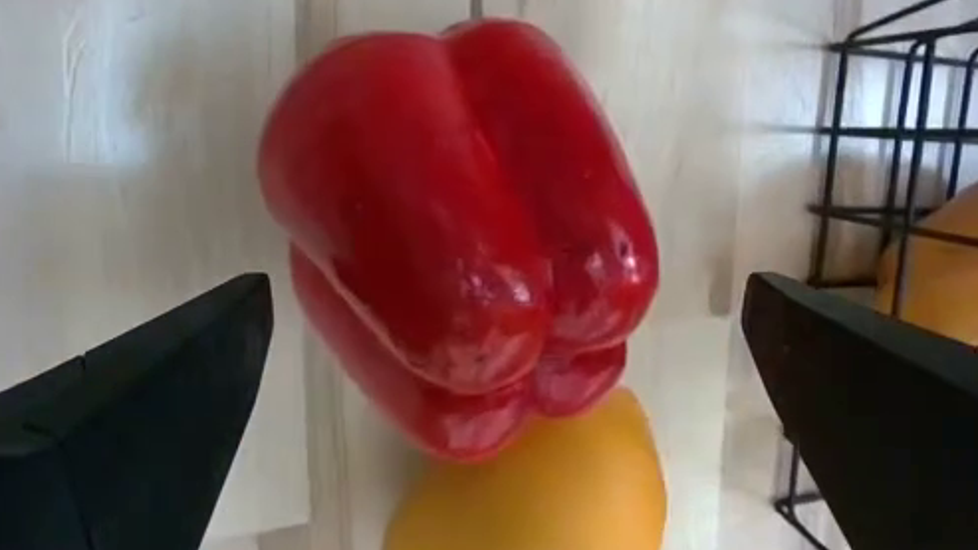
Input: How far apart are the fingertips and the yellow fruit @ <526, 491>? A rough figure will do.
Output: 5 centimetres
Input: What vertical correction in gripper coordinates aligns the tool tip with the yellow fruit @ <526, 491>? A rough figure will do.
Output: down by 5 centimetres
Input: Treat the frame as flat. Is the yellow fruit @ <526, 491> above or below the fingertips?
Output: below
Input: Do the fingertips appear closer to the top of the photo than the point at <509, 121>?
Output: no
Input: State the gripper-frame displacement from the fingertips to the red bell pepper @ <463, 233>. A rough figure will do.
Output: left by 1 centimetre, up by 2 centimetres, back by 1 centimetre
